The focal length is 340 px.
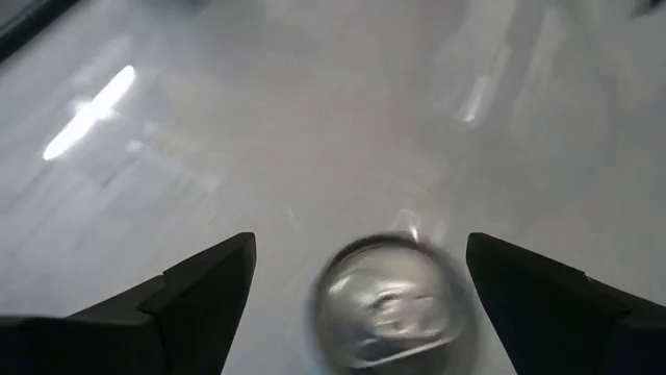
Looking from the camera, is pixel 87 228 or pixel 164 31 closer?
pixel 87 228

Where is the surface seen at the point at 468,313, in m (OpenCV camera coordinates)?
(0.087, 0.079, 0.218)

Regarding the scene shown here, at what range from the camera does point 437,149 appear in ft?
0.907

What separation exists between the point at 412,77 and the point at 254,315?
244 mm

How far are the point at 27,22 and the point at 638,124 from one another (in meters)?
0.627

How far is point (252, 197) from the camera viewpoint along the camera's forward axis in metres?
0.268

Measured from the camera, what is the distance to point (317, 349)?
0.704ft

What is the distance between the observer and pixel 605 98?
0.288 meters

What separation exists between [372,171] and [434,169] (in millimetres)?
49

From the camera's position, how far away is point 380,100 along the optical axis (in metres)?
0.304

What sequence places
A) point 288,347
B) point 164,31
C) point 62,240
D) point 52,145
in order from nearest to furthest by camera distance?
point 288,347 → point 62,240 → point 52,145 → point 164,31

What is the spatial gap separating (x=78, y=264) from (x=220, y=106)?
0.171 metres

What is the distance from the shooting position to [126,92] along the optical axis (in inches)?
13.14

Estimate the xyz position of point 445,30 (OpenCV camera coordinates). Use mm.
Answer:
(112, -162, 340)

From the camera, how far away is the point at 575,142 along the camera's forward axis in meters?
0.270

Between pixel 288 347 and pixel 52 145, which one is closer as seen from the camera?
pixel 288 347

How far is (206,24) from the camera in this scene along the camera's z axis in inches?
14.68

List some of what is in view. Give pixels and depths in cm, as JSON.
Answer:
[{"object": "blue-and-white can", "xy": [387, 302], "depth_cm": 22.4}]
